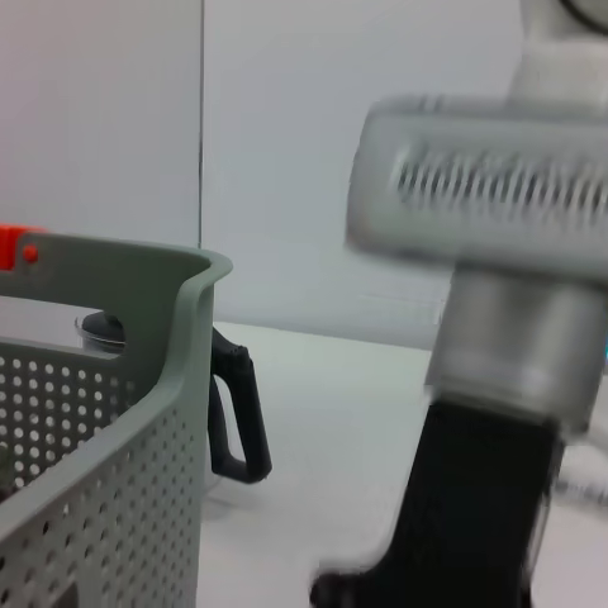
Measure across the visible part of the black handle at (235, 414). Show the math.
Real size ≈ 9.5 cm
Opposite edges: (227, 341), (243, 482)
Size in the image = √((243 − 227)² + (482 − 341)²) = 142 px
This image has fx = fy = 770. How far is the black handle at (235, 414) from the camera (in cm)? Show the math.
Distance from the camera = focal length × real size ÷ size in the image = 770 × 9.5 ÷ 142 = 51.5 cm
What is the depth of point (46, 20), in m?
0.610
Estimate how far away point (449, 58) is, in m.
0.791
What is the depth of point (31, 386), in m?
0.422
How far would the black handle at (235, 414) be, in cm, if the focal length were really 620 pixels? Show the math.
Distance from the camera = focal length × real size ÷ size in the image = 620 × 9.5 ÷ 142 = 41.5 cm
